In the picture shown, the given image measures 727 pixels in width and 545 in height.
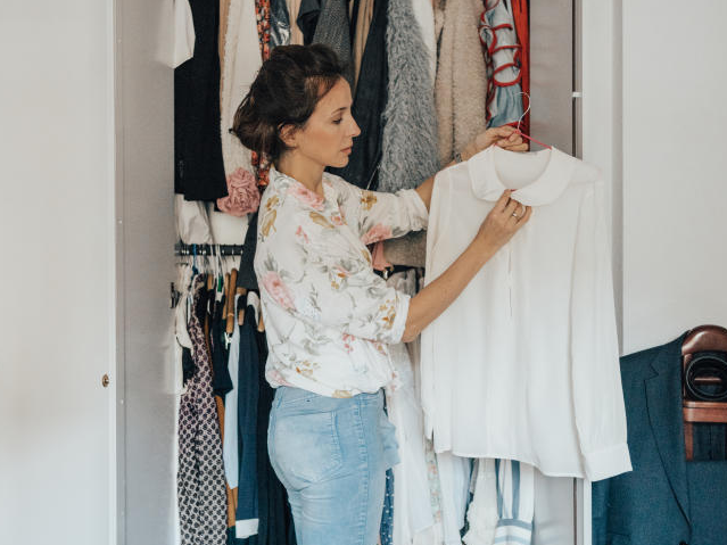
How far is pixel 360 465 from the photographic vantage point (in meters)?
1.36

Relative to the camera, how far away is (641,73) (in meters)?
1.62

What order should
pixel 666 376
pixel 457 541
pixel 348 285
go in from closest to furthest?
pixel 348 285 < pixel 666 376 < pixel 457 541

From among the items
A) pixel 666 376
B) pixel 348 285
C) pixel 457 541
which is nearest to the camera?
pixel 348 285

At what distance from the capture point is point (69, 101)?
1658 millimetres

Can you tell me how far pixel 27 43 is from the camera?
63.1 inches

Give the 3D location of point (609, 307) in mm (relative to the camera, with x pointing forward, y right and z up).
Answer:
(1497, 566, -83)

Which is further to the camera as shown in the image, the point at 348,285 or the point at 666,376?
the point at 666,376

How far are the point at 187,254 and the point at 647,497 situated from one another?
1434 millimetres

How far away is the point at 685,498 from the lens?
60.2 inches

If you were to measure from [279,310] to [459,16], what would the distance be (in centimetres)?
106

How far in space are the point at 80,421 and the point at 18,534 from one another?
0.31 meters

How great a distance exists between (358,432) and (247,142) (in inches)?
27.2

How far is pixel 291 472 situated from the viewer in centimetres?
136

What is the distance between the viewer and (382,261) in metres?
1.83

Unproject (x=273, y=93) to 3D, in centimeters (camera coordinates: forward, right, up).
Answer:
(138, -19, 38)

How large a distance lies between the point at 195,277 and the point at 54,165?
503 mm

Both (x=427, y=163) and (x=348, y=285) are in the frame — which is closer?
(x=348, y=285)

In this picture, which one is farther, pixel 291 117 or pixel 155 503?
pixel 155 503

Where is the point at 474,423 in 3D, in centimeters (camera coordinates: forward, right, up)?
(164, 28, -39)

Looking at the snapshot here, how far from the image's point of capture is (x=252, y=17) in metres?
1.89

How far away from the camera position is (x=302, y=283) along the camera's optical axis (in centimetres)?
130

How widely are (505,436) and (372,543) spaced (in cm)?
45
